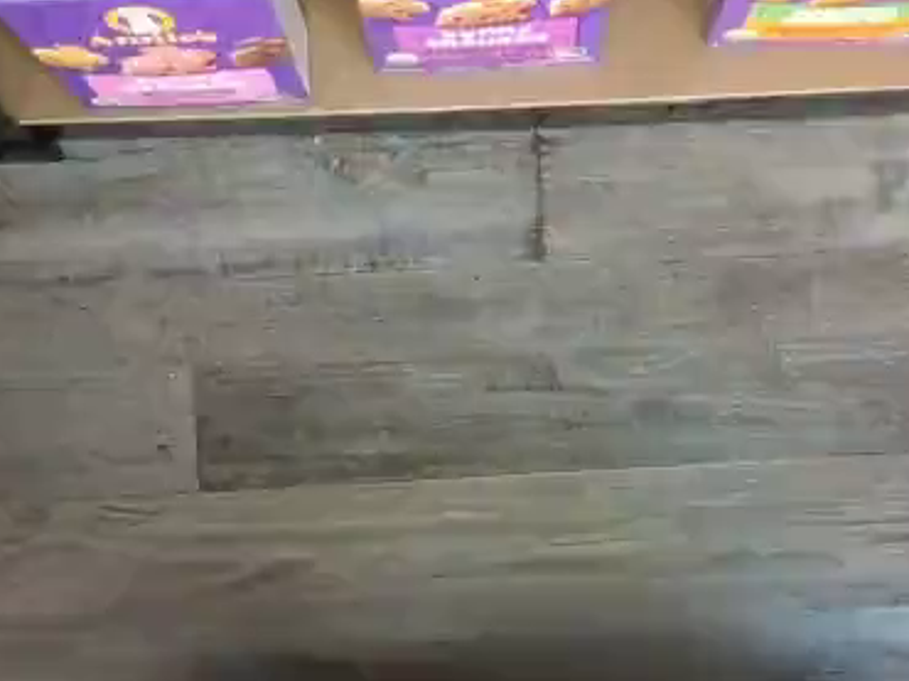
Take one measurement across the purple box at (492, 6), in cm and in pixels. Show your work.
Physical size: about 13.8 cm
Endpoints: (359, 6), (608, 6)
Size in pixels = 608 - 359 = 249 px
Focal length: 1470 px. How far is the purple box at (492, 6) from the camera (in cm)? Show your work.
Distance from the camera = focal length * physical size / size in pixels = 1470 * 13.8 / 249 = 81.5 cm
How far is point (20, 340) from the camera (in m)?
1.00
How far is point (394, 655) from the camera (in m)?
0.99
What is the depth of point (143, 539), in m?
1.00
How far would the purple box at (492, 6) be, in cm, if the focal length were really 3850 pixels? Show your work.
Distance from the camera = focal length * physical size / size in pixels = 3850 * 13.8 / 249 = 213.4 cm
